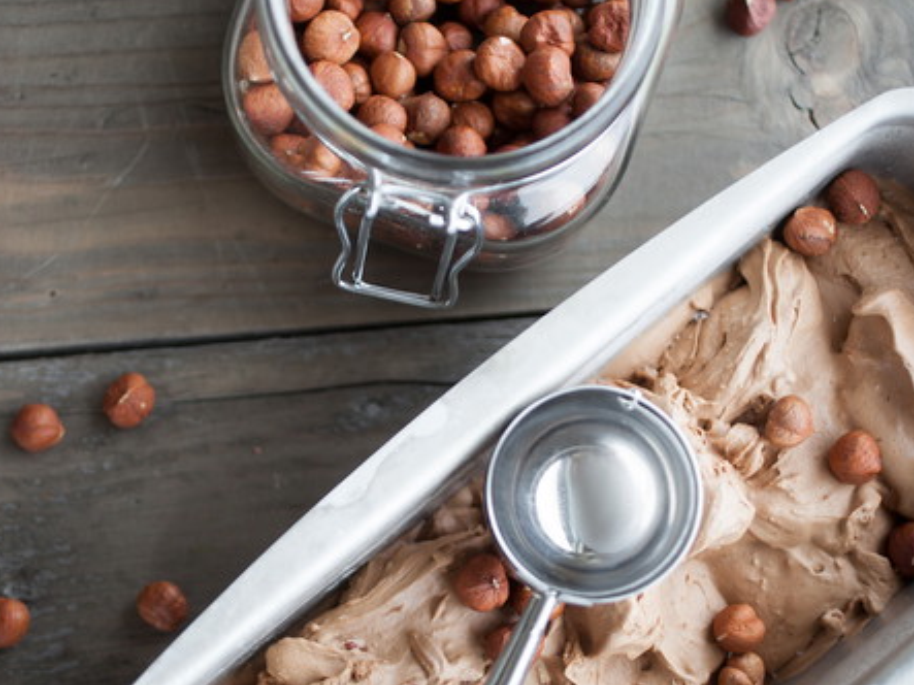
1. Estimate the metal clamp latch on jar's real width, not how big it looks in the image. In centimeters, please. No need to be exact. Tell me briefly.
Maybe 4 centimetres.
2. Estimate the distance between the camera and the metal clamp latch on jar. In centimeters, please. No need to be exact. Tell me briefly.
About 51 centimetres.
